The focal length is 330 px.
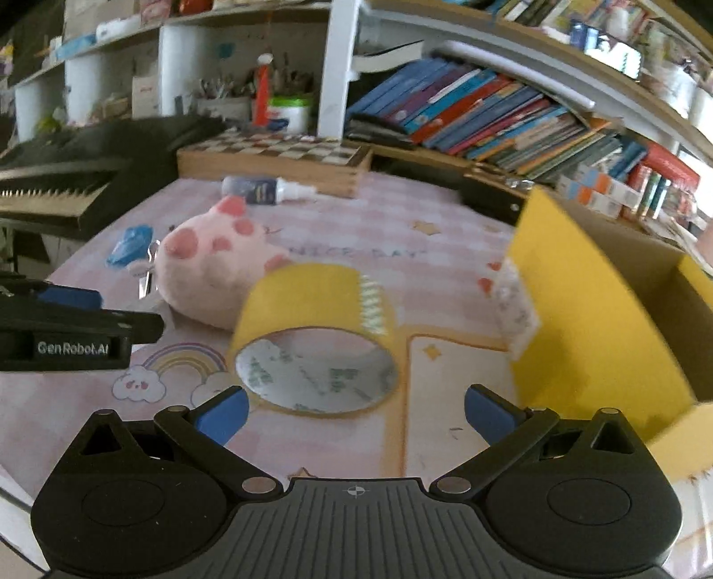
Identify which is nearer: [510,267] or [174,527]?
[174,527]

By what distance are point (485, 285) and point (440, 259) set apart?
0.182 ft

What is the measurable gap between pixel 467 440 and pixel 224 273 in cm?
18.1

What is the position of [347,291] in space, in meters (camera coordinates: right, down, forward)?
(-0.005, -0.008, 0.153)

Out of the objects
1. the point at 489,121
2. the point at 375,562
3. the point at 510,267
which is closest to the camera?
the point at 375,562

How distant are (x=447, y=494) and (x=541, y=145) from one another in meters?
0.683

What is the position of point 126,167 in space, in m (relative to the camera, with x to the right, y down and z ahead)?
(-0.366, -0.222, 0.396)

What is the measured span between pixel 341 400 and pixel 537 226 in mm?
193

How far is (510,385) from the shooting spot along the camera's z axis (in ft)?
0.737

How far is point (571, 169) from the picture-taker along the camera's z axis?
0.531 metres

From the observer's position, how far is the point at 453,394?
214 mm

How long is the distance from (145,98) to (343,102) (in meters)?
0.531

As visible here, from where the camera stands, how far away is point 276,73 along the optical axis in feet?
1.961

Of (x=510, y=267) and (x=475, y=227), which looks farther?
(x=475, y=227)

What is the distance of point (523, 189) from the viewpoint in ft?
1.429

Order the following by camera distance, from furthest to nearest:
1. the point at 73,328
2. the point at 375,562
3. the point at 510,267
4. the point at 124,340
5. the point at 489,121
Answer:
1. the point at 489,121
2. the point at 510,267
3. the point at 124,340
4. the point at 73,328
5. the point at 375,562

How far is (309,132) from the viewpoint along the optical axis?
61.2cm

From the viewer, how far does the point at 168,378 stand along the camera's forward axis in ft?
0.624

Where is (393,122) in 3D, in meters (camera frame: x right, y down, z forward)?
(0.066, -0.348, 0.553)

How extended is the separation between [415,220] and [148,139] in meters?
0.491

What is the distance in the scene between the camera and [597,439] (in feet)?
0.209

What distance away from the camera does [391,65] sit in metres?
0.453

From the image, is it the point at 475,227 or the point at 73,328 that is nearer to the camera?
the point at 73,328
